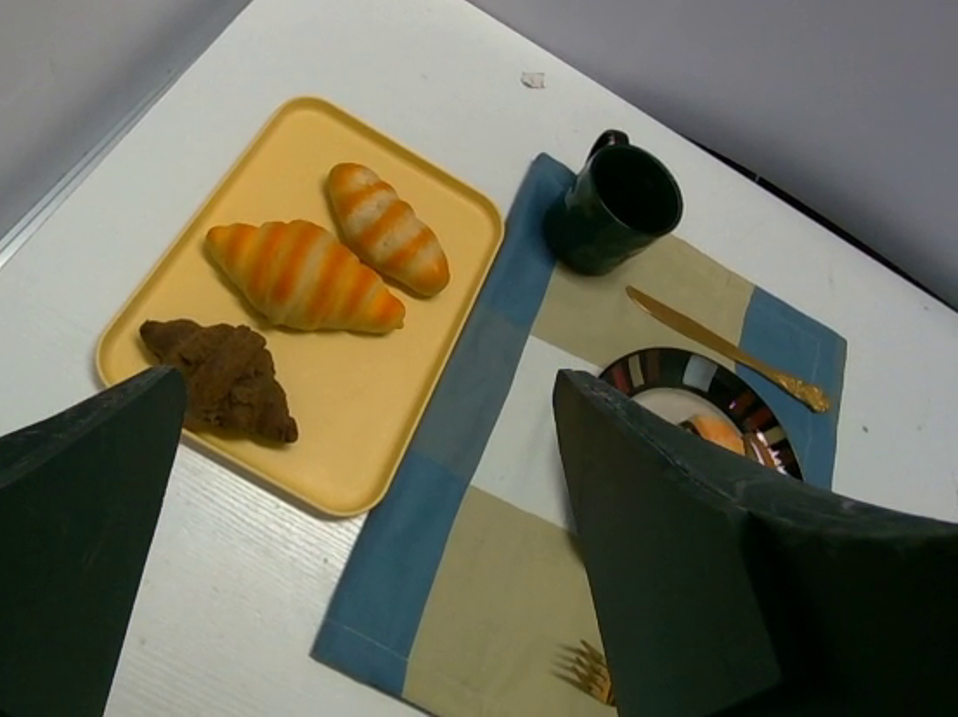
How far away from the fingertips is the placemat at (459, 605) in inches? Format: JSON Answer: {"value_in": 14.5}
How far away from the fingertips is the bread at (302, 279) in inches? Format: JSON Answer: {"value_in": 13.1}
